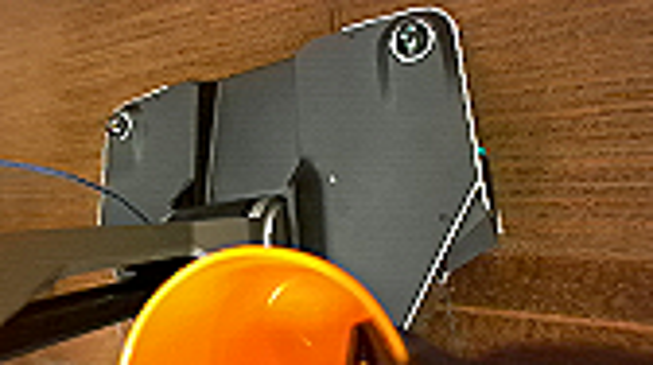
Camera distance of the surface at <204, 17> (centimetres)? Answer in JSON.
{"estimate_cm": 77.2}

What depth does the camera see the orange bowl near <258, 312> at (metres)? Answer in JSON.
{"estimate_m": 0.151}

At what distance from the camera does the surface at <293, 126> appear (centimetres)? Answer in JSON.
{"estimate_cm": 54.7}

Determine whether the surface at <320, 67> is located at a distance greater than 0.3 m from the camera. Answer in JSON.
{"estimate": true}

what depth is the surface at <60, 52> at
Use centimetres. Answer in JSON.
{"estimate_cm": 97.8}

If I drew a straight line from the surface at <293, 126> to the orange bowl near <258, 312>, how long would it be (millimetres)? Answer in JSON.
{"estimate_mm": 422}

